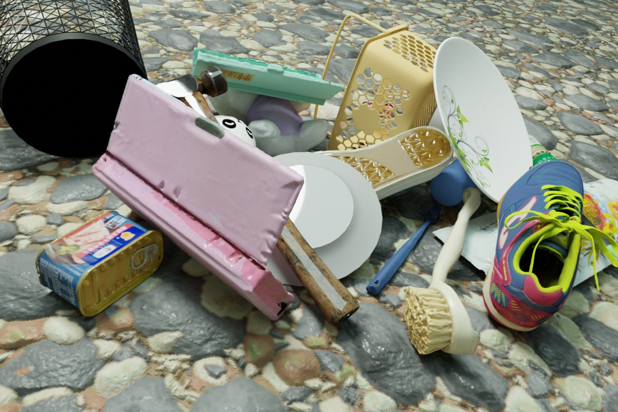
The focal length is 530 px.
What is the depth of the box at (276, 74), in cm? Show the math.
Edges: (192, 63), (336, 94)
Real size ≈ 19.4 cm
Size in pixels = √((336 − 192)² + (94 − 63)²) = 147 px
Distance from the camera = focal length × real size / size in pixels = 530 × 19.4 / 147 = 69.9 cm
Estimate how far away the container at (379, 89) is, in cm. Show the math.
Edges: (352, 12), (352, 149)
Real size ≈ 19.0 cm
Size in pixels = 149 − 12 = 137 px
Distance from the camera = focal length × real size / size in pixels = 530 × 19.0 / 137 = 73.5 cm
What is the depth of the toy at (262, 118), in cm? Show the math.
Edges: (227, 90), (311, 148)
Real size ≈ 14.9 cm
Size in pixels = √((311 − 227)² + (148 − 90)²) = 102 px
Distance from the camera = focal length × real size / size in pixels = 530 × 14.9 / 102 = 77.4 cm
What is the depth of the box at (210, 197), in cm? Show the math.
Edges: (106, 149), (294, 297)
Real size ≈ 22.3 cm
Size in pixels = √((294 − 106)² + (297 − 149)²) = 239 px
Distance from the camera = focal length × real size / size in pixels = 530 × 22.3 / 239 = 49.5 cm
